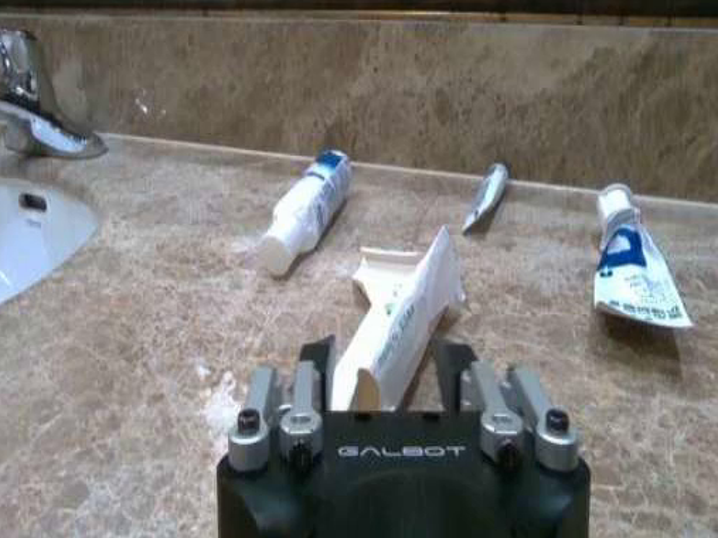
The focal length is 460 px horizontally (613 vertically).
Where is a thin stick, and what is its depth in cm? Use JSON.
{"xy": [485, 196], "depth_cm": 41.1}
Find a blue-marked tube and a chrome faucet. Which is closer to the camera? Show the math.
Blue-marked tube: at (635, 271), depth ~ 32.8 cm
Chrome faucet: at (4, 101), depth ~ 53.2 cm
Depths: 32.8 < 53.2
Closer to the camera: blue-marked tube
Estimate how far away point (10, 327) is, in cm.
30.1
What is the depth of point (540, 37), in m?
0.449
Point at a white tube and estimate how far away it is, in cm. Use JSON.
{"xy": [305, 210], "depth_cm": 36.3}
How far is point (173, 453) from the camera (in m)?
0.220
